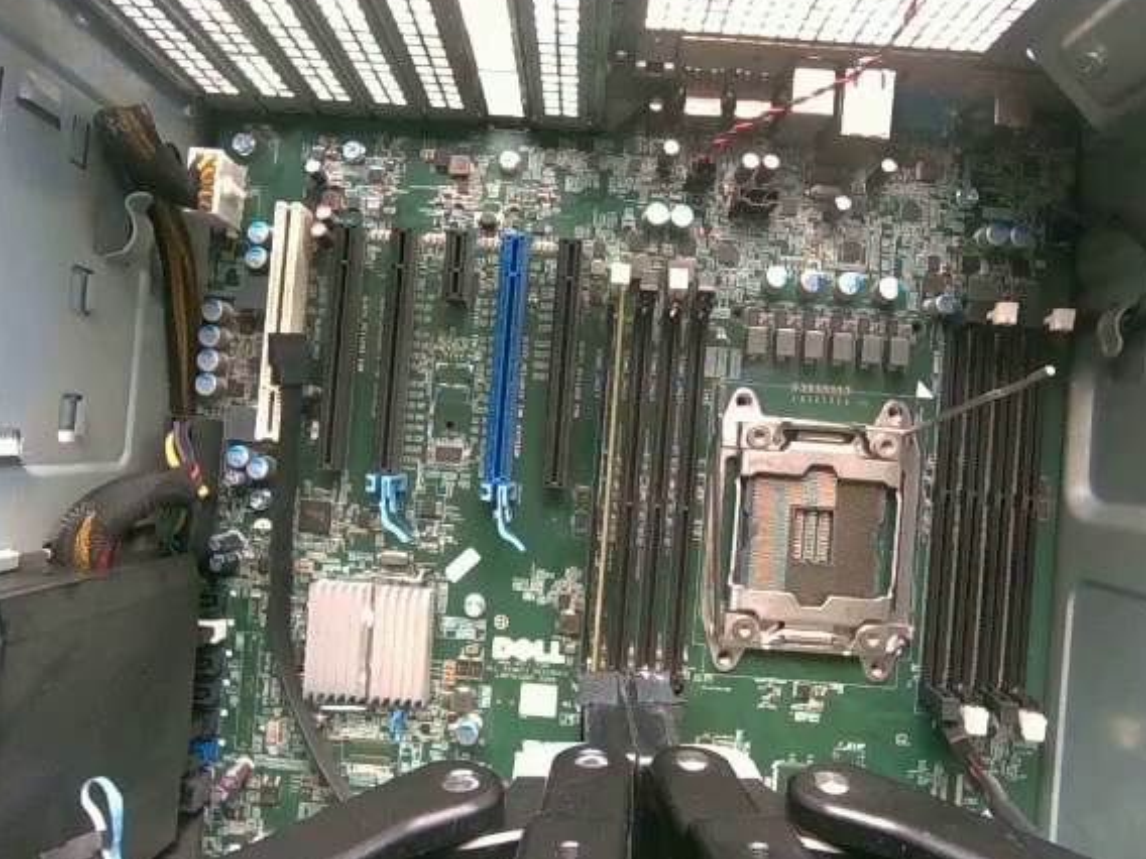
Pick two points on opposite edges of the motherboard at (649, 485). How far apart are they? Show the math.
Actual size ~ 30.5 cm
Edges: (222, 485), (1056, 485)
Size in the image = 1056 - 222 = 834 px
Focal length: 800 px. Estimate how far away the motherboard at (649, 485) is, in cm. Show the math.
Distance = focal length * actual size / size in the image = 800 * 30.5 / 834 = 29.3 cm
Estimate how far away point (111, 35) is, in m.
0.239
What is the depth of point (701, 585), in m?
0.290
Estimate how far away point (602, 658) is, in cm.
28.7
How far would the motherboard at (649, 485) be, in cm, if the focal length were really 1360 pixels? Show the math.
Distance = focal length * actual size / size in the image = 1360 * 30.5 / 834 = 49.7 cm
